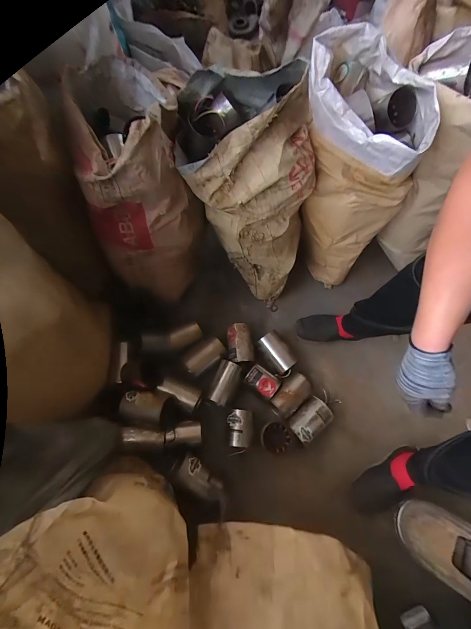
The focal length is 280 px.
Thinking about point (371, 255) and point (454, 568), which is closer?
point (454, 568)

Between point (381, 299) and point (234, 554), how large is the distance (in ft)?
2.34

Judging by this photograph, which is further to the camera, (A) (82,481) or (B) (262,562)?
(A) (82,481)

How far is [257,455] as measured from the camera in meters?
0.91

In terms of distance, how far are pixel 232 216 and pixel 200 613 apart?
3.019ft

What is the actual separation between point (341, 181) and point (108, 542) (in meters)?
0.95

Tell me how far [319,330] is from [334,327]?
5.6cm

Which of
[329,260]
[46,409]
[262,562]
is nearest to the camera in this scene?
[262,562]

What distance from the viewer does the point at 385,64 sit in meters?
0.72

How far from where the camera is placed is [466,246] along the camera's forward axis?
35.5cm

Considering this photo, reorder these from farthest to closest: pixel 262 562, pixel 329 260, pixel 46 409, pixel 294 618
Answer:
pixel 329 260 > pixel 46 409 > pixel 262 562 > pixel 294 618

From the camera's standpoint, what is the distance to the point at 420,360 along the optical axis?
44.3cm

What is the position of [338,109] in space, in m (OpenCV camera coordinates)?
(0.237, -0.472, 0.654)

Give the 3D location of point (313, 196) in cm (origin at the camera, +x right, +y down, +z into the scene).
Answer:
(23.2, -35.3, 85.1)

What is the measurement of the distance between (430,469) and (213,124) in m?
1.06

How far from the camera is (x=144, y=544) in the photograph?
0.46m

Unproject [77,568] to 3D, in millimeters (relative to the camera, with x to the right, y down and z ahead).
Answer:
(-210, 338, 378)

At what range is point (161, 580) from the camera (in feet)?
1.46

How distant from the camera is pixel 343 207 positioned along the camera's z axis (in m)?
0.83

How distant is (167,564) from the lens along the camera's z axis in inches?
18.23

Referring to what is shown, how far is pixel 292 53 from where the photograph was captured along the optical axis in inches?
48.15

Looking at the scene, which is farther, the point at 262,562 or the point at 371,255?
the point at 371,255

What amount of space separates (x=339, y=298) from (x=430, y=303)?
2.359 feet
